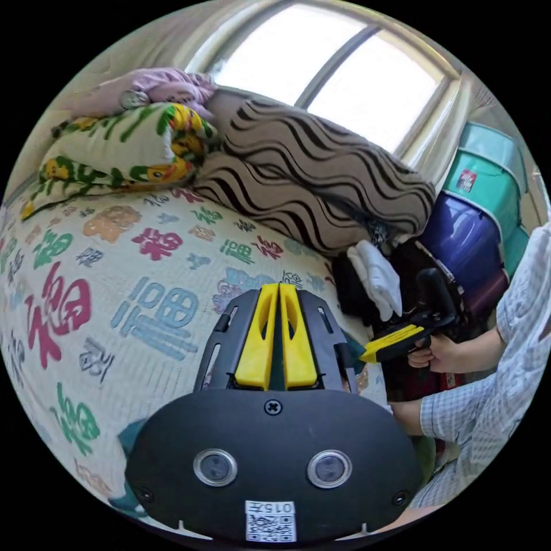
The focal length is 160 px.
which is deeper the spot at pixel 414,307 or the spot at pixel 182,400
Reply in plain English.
Checking the spot at pixel 414,307 against the spot at pixel 182,400, the farther from the camera turns out to be the spot at pixel 414,307.
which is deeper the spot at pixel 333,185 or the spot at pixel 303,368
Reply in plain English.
Checking the spot at pixel 333,185 against the spot at pixel 303,368, the farther from the camera turns out to be the spot at pixel 333,185.
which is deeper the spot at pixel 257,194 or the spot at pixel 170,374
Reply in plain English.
Checking the spot at pixel 257,194 against the spot at pixel 170,374, the farther from the camera turns out to be the spot at pixel 257,194.
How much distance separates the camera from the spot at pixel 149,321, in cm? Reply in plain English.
The spot at pixel 149,321 sits 21.5cm from the camera.
